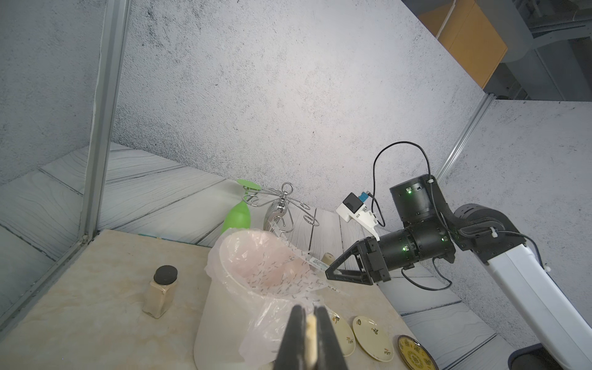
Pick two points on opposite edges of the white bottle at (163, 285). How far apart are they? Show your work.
Real size ≈ 11.3 cm
Opposite edges: (150, 315), (172, 266)
Size in the image = sqrt((172 - 150)^2 + (315 - 266)^2) = 54 px
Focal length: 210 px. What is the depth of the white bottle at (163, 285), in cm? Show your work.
Depth = focal length * real size / size in the image = 210 * 11.3 / 54 = 43.9 cm
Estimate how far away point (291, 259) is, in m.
0.460
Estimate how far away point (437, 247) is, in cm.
31.6
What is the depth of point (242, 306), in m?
0.313
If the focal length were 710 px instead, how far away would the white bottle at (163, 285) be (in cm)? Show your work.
Depth = focal length * real size / size in the image = 710 * 11.3 / 54 = 148.6 cm
